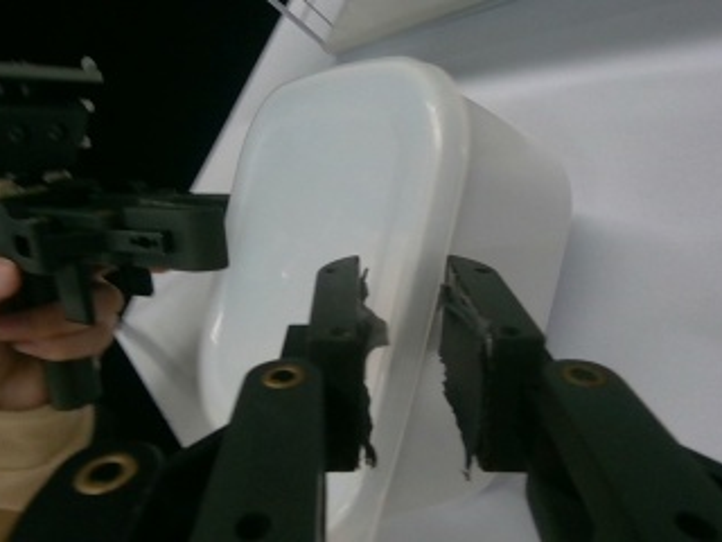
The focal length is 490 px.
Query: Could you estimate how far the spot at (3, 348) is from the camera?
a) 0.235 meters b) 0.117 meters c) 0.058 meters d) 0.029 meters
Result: a) 0.235 meters
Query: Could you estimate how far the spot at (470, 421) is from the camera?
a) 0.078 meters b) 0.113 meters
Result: a) 0.078 meters
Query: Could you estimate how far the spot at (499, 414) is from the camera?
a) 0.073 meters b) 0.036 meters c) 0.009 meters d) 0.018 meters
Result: a) 0.073 meters
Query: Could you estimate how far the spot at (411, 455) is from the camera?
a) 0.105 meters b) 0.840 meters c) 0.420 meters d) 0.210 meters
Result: a) 0.105 meters
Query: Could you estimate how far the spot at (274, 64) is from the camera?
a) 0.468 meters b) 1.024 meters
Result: a) 0.468 meters
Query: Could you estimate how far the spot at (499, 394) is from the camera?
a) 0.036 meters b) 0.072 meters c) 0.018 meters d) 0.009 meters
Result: b) 0.072 meters
